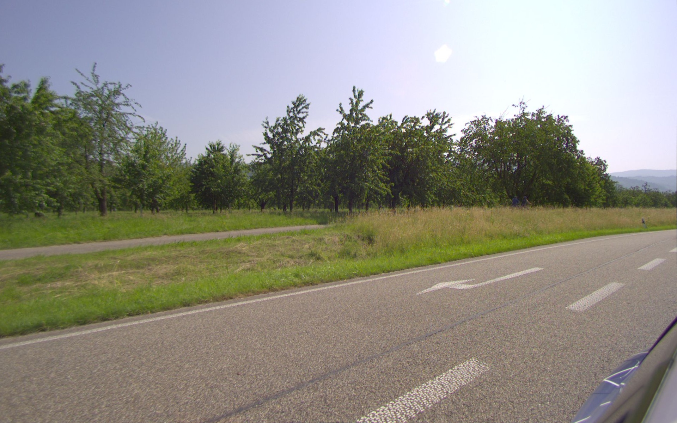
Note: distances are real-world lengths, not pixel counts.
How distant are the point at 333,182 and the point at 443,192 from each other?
1770 cm

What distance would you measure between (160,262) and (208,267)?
1.26 meters

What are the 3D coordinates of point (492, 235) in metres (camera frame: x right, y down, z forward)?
(7.80, 1.36, 17.27)

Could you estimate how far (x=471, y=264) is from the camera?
9496 millimetres

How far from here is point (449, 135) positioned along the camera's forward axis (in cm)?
3315

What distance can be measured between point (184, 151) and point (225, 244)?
3195cm

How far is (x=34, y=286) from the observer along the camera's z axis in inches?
267

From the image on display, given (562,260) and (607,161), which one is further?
(607,161)

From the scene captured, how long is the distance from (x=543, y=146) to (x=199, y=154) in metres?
34.9

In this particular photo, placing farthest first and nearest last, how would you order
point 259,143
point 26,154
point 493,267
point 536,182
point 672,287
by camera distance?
point 536,182
point 259,143
point 26,154
point 493,267
point 672,287

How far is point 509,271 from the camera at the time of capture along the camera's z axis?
8479 mm

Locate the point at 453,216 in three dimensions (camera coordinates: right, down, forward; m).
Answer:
(5.97, 0.45, 17.50)

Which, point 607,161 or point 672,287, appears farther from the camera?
point 607,161

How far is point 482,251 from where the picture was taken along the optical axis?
11747 mm

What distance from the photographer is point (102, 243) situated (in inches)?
462

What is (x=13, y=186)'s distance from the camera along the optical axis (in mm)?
13396

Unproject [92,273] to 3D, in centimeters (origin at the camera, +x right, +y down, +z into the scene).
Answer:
(-530, 139, 768)

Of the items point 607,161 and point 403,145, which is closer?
point 403,145

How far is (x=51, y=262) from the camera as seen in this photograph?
807 centimetres

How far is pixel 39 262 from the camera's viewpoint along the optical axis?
805 cm

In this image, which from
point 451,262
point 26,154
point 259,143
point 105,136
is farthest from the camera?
point 259,143

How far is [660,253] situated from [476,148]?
26.4m

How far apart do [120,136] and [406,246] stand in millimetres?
23218
